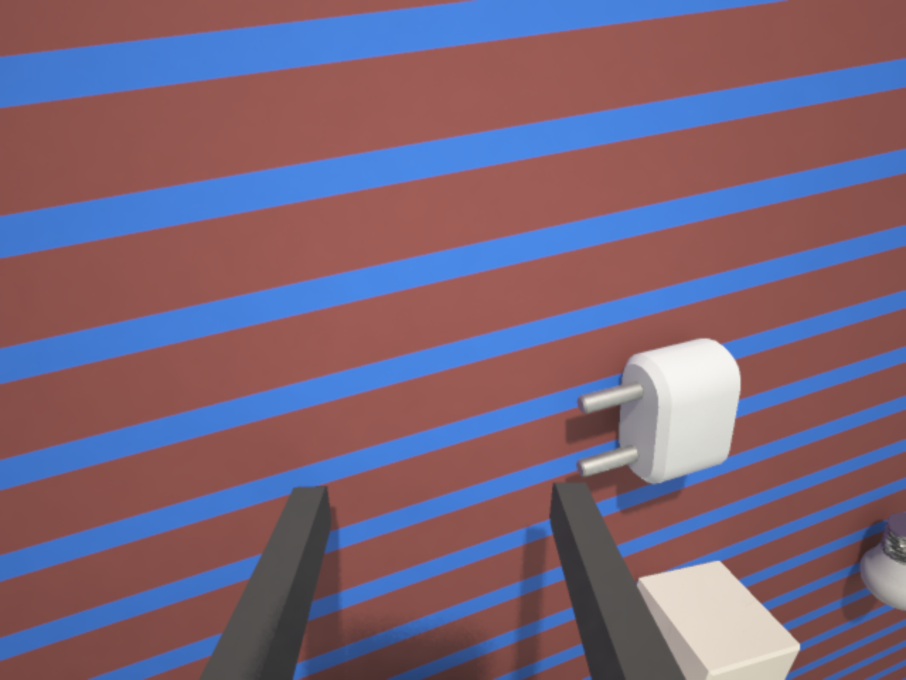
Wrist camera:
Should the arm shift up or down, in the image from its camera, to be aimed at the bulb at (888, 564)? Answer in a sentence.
In the wrist camera frame, the gripper points at the bulb at (888, 564) by going down.
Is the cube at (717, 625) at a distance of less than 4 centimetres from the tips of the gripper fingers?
Nope.
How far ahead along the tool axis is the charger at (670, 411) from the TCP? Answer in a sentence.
The axial distance from the jaws to the charger at (670, 411) is 1.0 centimetres.
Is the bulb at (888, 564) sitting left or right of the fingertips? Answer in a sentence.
To reach the bulb at (888, 564), the hand has to go right.
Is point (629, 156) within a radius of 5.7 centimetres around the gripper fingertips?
Nope.
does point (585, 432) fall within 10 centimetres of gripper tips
Yep.
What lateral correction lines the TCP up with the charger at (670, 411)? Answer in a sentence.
The horizontal offset in the image from the tool tip to the charger at (670, 411) is 5.2 centimetres to the right.
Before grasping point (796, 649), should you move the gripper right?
Yep.
